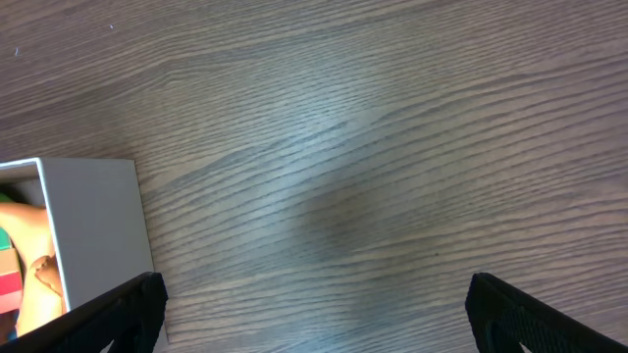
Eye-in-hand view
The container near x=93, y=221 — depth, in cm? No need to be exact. 24 cm
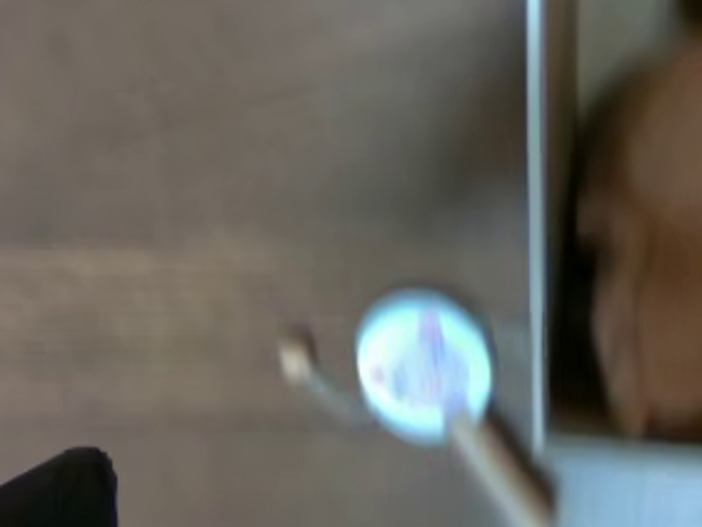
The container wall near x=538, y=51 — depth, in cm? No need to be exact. 16 cm
